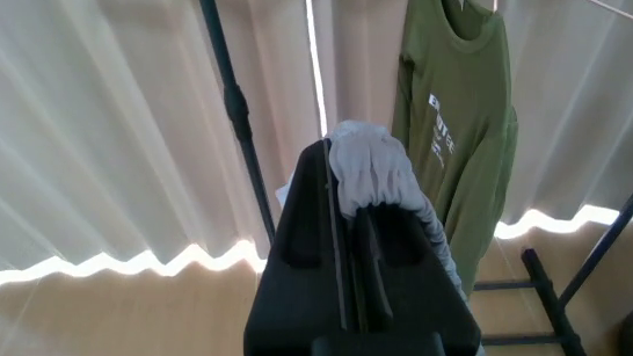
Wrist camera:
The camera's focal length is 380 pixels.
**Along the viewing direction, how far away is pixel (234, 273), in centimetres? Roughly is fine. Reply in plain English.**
The estimated depth of pixel (234, 273) from the camera is 127 cm.

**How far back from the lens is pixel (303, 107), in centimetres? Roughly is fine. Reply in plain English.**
Relative to the camera, pixel (303, 107) sits at a depth of 79 cm.

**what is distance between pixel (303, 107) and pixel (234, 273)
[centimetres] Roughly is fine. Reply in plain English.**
Measured in 3D, the distance from pixel (303, 107) to pixel (234, 273) is 71 cm.

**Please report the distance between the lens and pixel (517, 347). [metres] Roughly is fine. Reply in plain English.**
Pixel (517, 347) appears at a camera distance of 1.00 m.

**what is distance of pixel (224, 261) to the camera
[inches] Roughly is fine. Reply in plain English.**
Pixel (224, 261) lies at roughly 51 in from the camera.

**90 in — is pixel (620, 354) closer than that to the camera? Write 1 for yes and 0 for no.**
1

